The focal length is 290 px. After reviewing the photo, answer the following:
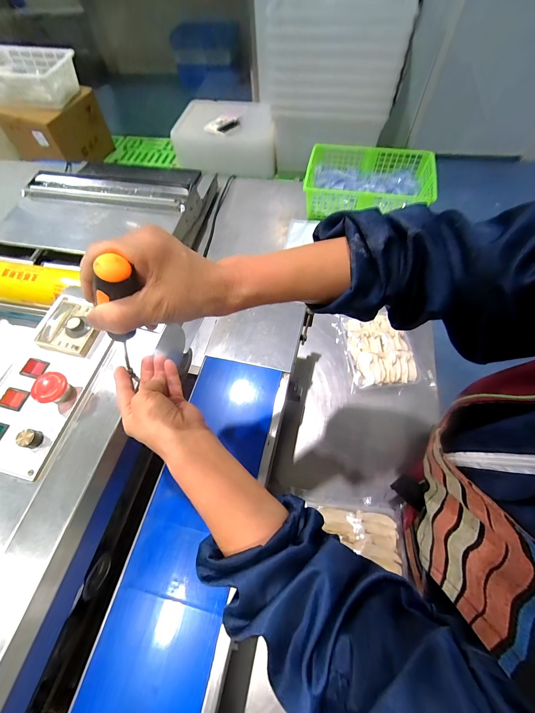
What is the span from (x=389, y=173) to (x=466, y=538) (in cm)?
96.7

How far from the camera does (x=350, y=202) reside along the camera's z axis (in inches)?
31.03

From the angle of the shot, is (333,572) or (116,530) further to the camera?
(116,530)

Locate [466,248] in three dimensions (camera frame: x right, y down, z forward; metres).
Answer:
(0.167, -0.090, 0.239)

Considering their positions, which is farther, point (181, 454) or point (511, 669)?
point (181, 454)

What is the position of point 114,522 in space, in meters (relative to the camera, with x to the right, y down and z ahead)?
(-0.203, 0.220, 0.378)

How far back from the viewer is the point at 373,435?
0.567 m

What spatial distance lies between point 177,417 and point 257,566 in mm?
149

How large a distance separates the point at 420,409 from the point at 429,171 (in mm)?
689

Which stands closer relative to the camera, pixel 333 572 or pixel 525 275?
pixel 525 275

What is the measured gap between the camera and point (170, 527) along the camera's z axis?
0.379 metres

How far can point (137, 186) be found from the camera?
0.777 meters

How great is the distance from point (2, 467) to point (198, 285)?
1.016 ft

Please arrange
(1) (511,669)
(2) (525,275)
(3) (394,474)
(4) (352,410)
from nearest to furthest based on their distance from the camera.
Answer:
(1) (511,669)
(2) (525,275)
(3) (394,474)
(4) (352,410)

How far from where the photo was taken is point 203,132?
203.2 cm

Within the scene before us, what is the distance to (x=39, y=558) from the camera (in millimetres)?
285

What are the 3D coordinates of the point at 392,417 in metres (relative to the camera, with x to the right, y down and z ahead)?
(0.253, 0.123, 0.578)

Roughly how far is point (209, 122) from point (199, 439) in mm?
2433

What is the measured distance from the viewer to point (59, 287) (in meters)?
0.627

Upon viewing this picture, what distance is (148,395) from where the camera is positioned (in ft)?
0.980

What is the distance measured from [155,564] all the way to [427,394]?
1.807 ft

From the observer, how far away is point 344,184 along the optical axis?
2.859ft

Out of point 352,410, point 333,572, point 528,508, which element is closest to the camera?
point 528,508
